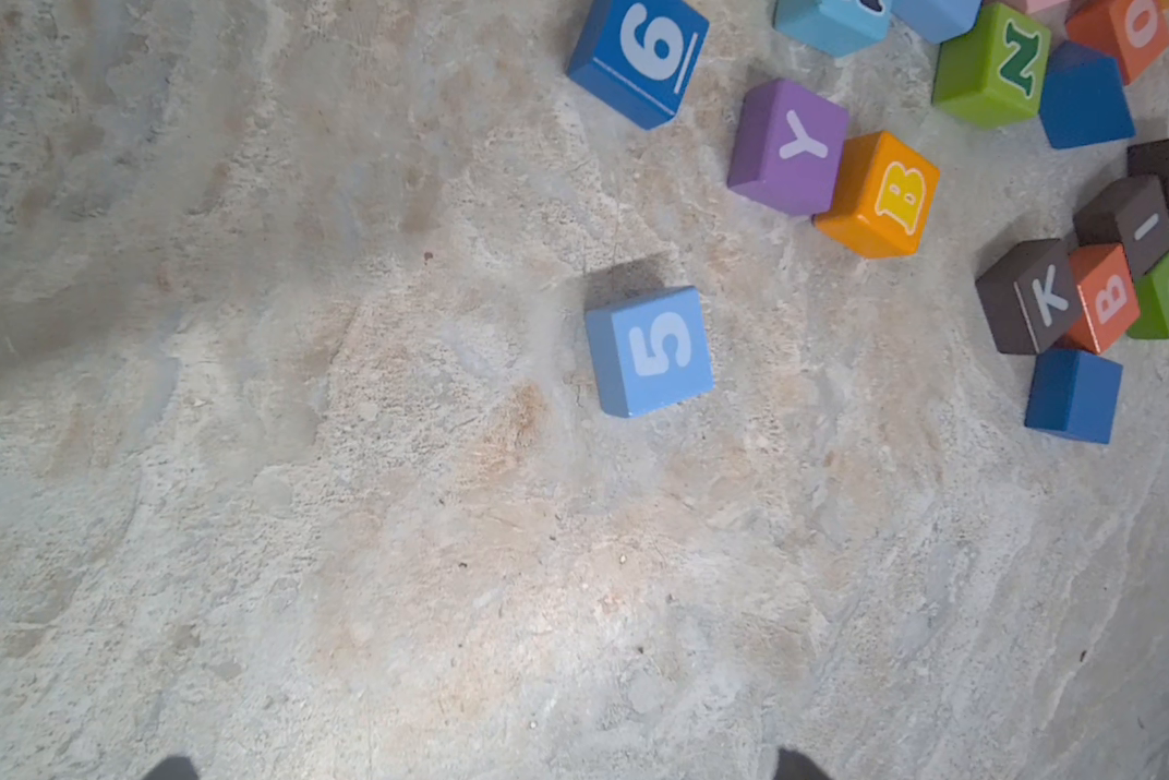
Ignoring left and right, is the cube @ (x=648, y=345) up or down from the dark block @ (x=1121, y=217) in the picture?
down

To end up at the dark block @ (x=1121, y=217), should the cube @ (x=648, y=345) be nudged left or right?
right

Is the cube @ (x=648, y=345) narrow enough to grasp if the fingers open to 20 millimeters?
no

